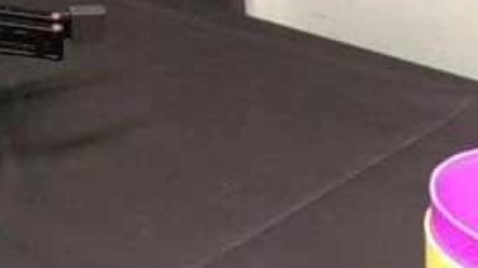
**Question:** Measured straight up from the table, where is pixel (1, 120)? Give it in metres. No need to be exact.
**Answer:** 0.00

